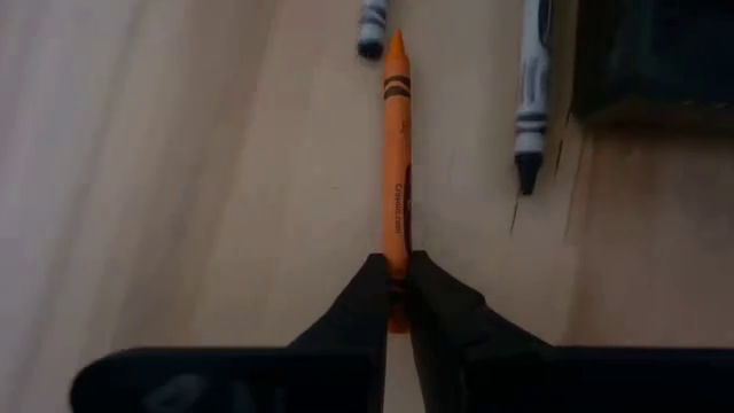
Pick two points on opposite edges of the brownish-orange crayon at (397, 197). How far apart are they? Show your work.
Physical size ≈ 9.1 cm
Edge pixels: (397, 31), (397, 332)
Size in the image = 332 - 31 = 301 px
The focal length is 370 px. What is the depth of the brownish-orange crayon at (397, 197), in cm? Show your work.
Depth = focal length · physical size / size in the image = 370 · 9.1 / 301 = 11.2 cm
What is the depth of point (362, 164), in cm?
12.0
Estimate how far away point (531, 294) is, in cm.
11.2
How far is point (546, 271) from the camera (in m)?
0.11
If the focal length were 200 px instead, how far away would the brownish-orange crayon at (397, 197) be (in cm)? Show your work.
Depth = focal length · physical size / size in the image = 200 · 9.1 / 301 = 6.0 cm
